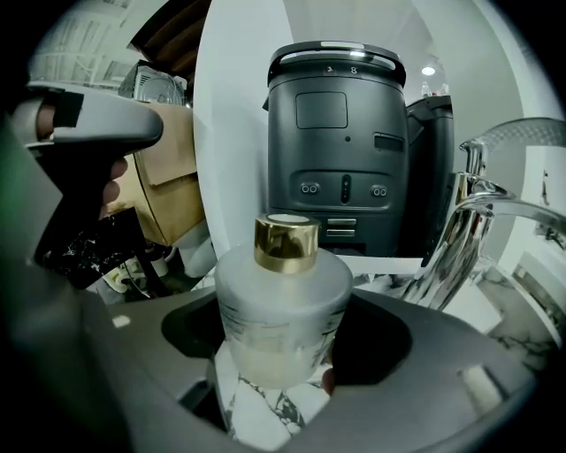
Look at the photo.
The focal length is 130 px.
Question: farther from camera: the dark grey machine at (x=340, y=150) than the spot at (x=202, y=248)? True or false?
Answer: false

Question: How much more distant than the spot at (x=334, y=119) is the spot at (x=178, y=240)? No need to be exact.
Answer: approx. 9 centimetres

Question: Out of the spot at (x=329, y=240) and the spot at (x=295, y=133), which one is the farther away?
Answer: the spot at (x=329, y=240)

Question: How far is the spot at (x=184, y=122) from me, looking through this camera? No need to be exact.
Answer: approx. 33 centimetres

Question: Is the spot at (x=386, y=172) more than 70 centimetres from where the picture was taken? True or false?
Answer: false

